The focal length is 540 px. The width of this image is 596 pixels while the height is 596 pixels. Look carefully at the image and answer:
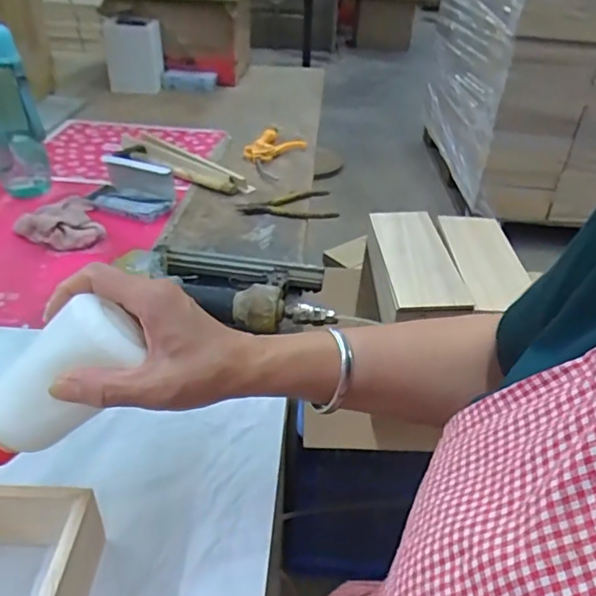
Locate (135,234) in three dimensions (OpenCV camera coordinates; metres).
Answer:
(-0.237, -0.093, 0.790)

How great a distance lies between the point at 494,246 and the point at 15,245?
0.743 meters

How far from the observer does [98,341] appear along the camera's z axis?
1.041 ft

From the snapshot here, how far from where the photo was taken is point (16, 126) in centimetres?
83.7

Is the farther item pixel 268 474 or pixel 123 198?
pixel 123 198

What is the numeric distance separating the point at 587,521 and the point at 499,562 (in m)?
0.029

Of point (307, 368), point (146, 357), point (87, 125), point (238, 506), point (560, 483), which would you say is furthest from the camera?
point (87, 125)

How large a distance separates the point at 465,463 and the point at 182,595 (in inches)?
9.37

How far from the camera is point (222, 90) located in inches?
54.53

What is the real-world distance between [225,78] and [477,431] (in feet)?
4.784

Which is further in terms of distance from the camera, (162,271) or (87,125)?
(87,125)

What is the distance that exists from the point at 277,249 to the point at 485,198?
1543 millimetres

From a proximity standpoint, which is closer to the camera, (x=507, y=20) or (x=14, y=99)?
(x=14, y=99)

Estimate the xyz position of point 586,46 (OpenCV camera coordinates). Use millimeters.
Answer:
(929, -808, 1726)

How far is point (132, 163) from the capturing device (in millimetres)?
828

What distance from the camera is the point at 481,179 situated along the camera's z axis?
203.5 cm

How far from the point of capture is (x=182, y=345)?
13.12 inches

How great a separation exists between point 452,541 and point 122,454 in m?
0.325

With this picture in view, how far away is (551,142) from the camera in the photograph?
6.268 ft

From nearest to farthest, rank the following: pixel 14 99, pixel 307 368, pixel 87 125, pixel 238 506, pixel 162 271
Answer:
pixel 307 368
pixel 238 506
pixel 162 271
pixel 14 99
pixel 87 125

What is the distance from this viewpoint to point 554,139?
1.906m

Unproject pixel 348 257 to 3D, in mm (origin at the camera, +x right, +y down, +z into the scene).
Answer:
(136, -110, 1457)

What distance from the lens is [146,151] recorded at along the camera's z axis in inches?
38.56
